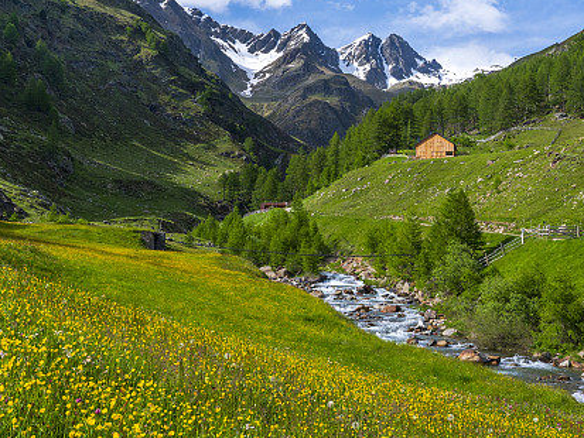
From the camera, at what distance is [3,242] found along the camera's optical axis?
31740mm

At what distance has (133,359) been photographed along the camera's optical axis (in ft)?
32.4

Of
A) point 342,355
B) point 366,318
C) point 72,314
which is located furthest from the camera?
point 366,318

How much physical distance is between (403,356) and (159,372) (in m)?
20.4

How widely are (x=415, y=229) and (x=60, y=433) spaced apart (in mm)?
65413

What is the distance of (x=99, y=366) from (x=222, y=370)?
2.92 m

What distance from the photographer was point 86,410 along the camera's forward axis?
6.58 meters

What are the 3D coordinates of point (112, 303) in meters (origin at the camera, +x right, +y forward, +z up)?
(-7.03, 19.92, -3.30)

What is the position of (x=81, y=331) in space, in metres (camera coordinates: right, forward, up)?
(-4.30, 10.47, -2.30)

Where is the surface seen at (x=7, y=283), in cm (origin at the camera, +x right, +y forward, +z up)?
(-832, 1506, -185)

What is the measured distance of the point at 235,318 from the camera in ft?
92.0

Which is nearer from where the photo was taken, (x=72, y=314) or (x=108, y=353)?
(x=108, y=353)

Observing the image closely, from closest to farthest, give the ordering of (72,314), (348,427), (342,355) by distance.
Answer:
(348,427) → (72,314) → (342,355)

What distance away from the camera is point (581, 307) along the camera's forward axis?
3929 centimetres

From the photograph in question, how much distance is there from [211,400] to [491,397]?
17.4 metres

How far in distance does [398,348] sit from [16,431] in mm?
26025

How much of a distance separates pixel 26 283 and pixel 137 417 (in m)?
12.3

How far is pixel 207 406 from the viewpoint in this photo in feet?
26.6

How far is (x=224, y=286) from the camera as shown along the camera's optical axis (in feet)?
123

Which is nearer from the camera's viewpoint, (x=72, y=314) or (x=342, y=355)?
(x=72, y=314)

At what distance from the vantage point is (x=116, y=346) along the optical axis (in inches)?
419

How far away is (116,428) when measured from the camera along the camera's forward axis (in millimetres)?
6264
